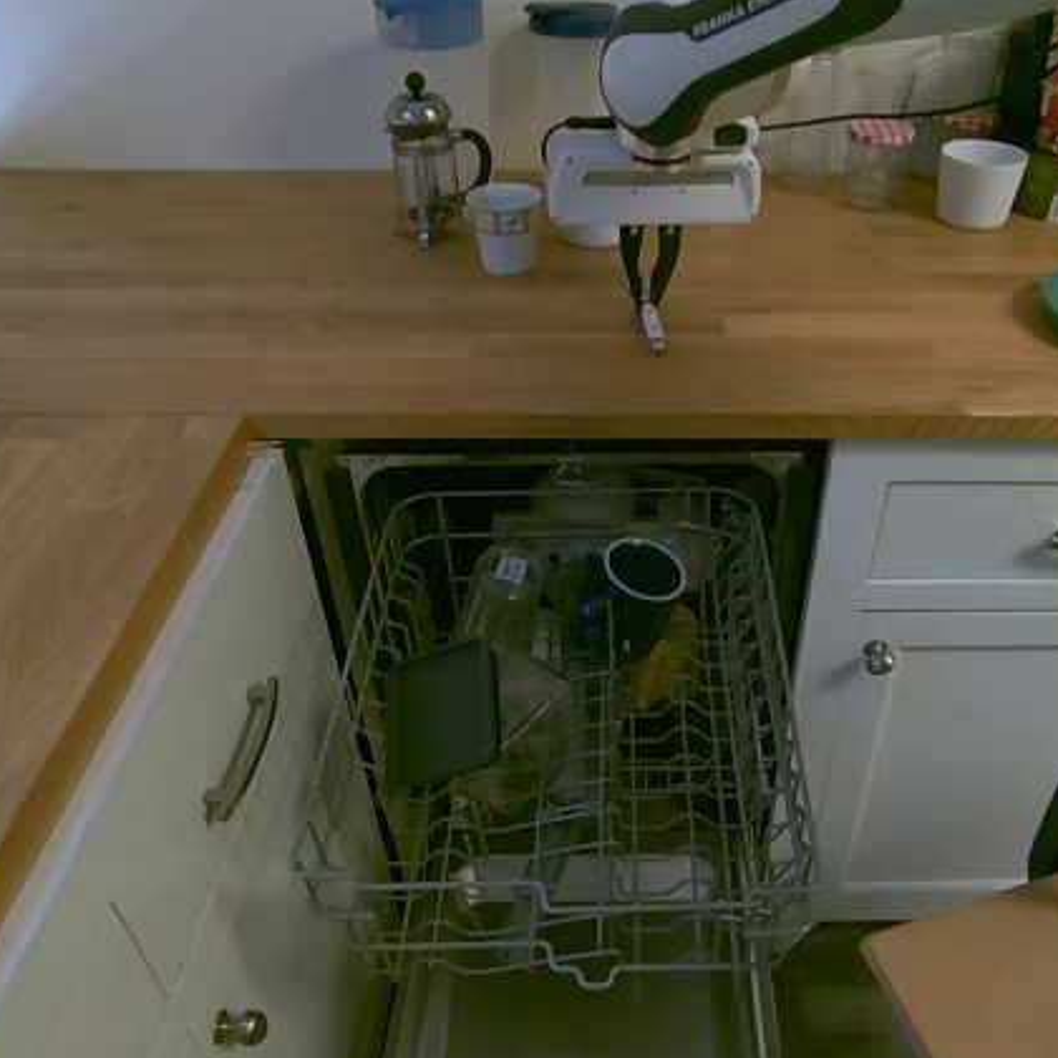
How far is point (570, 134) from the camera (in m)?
0.896
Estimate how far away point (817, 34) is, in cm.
62.7
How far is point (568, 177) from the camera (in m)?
0.908
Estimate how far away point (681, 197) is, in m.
0.932
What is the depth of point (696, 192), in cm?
93.0
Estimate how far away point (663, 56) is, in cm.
70.2
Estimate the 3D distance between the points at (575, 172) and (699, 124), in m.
0.189
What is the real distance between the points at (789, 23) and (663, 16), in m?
0.105
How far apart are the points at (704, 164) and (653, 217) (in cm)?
6.7
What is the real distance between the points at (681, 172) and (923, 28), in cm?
32.5
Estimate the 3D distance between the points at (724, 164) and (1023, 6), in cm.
35.1
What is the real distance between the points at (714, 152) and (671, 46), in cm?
20.6
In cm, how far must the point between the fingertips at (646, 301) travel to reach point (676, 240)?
7.7
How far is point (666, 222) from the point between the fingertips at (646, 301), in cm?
9.3
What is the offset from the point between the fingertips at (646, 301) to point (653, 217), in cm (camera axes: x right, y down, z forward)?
0.4, -6.1, -8.1
